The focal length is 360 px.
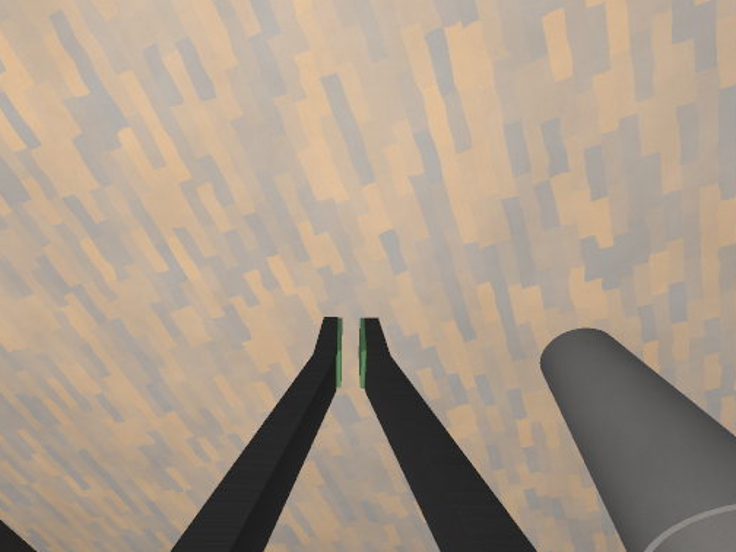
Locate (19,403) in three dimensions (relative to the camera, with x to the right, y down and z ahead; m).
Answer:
(-0.270, 0.097, 0.272)

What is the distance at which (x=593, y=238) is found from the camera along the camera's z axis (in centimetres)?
21.2

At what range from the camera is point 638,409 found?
0.180 m

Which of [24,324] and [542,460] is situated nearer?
[24,324]

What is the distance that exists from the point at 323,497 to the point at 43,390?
234mm

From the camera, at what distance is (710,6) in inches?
6.33

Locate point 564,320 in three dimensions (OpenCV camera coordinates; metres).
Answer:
(0.120, 0.026, 0.237)

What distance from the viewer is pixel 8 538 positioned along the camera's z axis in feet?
1.128

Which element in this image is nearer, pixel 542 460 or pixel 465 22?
pixel 465 22

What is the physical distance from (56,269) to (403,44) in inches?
9.65

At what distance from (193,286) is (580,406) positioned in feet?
0.751

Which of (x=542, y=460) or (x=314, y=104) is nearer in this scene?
(x=314, y=104)

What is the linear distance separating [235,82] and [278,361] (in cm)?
17.5

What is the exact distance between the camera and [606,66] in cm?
17.1

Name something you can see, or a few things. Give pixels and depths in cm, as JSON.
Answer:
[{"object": "cup", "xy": [678, 479], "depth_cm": 15.2}]

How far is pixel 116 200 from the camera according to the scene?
198mm

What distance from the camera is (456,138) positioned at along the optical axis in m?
0.185

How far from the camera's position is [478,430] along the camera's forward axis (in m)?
0.282
